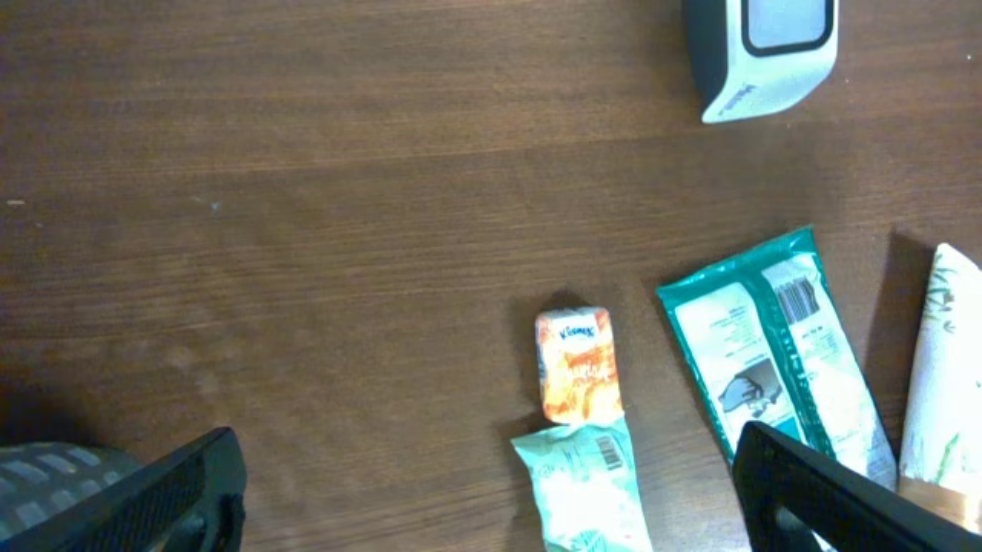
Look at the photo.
**Question:** Which direction, left or right, is a sideways-moving arm going if it passes over the barcode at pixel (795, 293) before the pale green packet at pixel (577, 457)?
**Answer:** left

**Question:** From the camera's view, the space between the barcode and the pale green packet at pixel (577, 457) lies on which side of the pale green packet at pixel (577, 457), left or right?
**Answer:** right

**Question:** Scrolling through this picture from its upper end, which of the pale green packet at pixel (577, 457) or the barcode do you come across first?
**Answer:** the barcode

